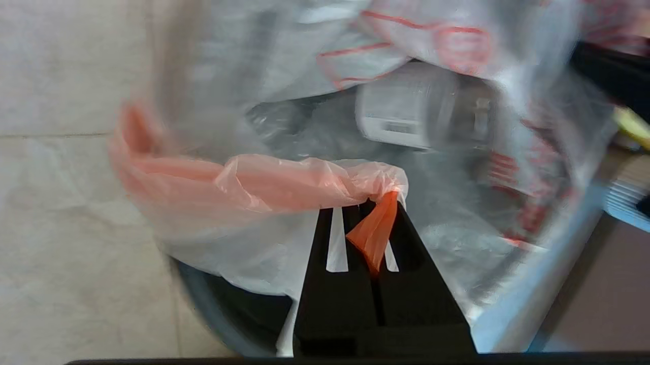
I'd like the distance from the camera to the point at (92, 128). [centimetres] Depth: 33.1 centimeters.
Could you estimate how far the point at (84, 19) is from the camera? [centimetres] About 29.1 centimeters from the camera.
For this image, determine the depth of the point at (185, 334). [centimetres] That's 50.0 centimeters.
